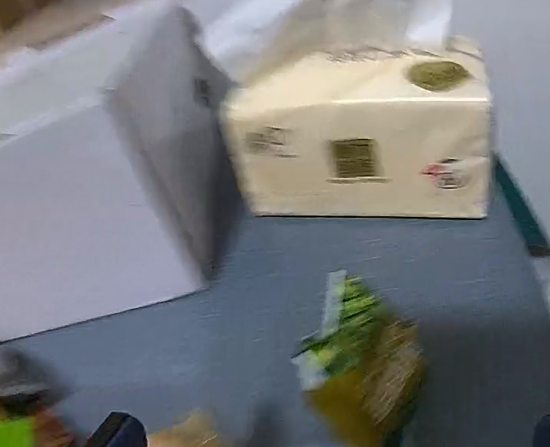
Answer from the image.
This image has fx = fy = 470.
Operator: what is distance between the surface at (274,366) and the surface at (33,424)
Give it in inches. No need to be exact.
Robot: 5
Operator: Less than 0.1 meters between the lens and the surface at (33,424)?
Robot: nope
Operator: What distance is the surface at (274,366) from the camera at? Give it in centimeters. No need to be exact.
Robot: 20
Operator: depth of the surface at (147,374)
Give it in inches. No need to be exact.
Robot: 9
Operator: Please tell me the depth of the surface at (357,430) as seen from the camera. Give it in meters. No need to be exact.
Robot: 0.14
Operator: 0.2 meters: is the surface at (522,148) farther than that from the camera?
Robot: yep
